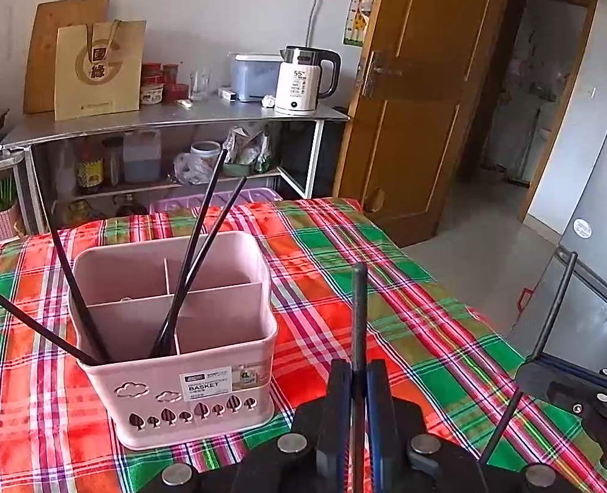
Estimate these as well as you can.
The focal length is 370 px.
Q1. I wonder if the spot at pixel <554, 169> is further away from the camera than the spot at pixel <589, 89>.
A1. Yes.

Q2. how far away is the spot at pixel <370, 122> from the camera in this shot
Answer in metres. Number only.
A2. 1.40

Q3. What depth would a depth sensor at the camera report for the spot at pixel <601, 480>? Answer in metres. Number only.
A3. 0.24

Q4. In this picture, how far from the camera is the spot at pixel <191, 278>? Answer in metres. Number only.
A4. 0.25

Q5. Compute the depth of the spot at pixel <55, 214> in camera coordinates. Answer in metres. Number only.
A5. 1.26

